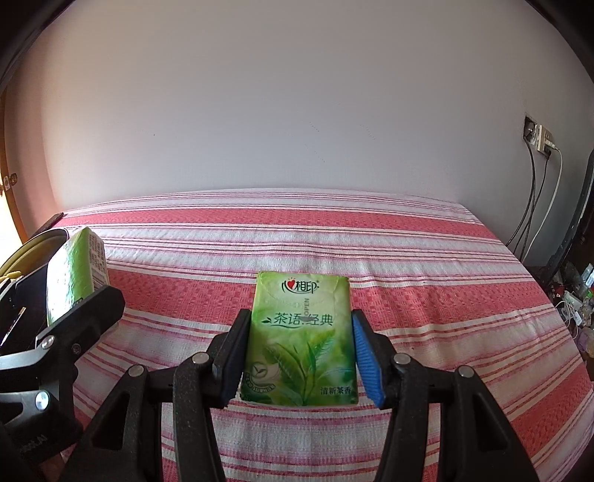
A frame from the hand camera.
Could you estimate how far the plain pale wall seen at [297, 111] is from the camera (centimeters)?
Approximately 34.7 centimeters.
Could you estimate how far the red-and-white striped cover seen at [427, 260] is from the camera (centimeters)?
Approximately 25.5 centimeters.
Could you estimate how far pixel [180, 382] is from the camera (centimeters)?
Approximately 6.0 centimeters.
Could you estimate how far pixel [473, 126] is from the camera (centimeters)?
Approximately 32.7 centimeters.
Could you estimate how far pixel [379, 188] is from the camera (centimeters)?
Approximately 43.6 centimeters.
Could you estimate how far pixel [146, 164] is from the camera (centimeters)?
Approximately 39.0 centimeters.
